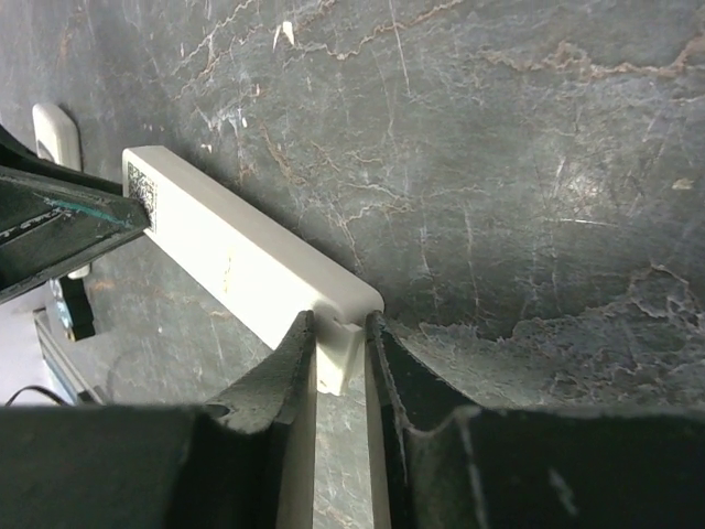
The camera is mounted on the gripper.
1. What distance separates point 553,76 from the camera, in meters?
roughly 0.101 meters
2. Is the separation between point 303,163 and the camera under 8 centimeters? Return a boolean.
false
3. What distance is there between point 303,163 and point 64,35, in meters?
roughly 0.250 meters
